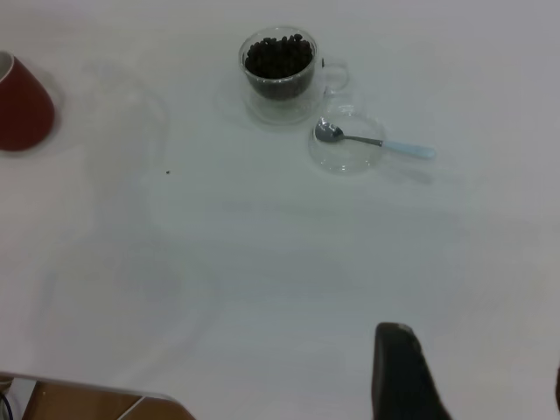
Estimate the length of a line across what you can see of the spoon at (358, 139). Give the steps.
Physical span ≈ 13.0 cm
Edges: (315, 127), (427, 159)
Span in pixels = √((427 - 315)² + (159 - 127)²) = 116 px
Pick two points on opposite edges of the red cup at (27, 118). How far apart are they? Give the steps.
Physical span ≈ 9.0 cm
Edges: (27, 69), (27, 148)
Span in pixels = 148 - 69 = 79 px
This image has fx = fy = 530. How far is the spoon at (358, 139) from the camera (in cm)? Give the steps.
Depth = focal length × physical span / span in pixels = 530 × 13.0 / 116 = 59.4 cm
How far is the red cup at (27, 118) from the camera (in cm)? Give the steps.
Depth = focal length × physical span / span in pixels = 530 × 9.0 / 79 = 60.4 cm
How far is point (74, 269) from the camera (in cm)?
54.7
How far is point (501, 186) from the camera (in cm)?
54.9
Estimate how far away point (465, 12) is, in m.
0.689
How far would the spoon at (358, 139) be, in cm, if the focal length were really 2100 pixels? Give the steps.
Depth = focal length × physical span / span in pixels = 2100 × 13.0 / 116 = 235.3 cm
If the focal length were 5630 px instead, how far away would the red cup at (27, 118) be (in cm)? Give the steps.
Depth = focal length × physical span / span in pixels = 5630 × 9.0 / 79 = 641.4 cm
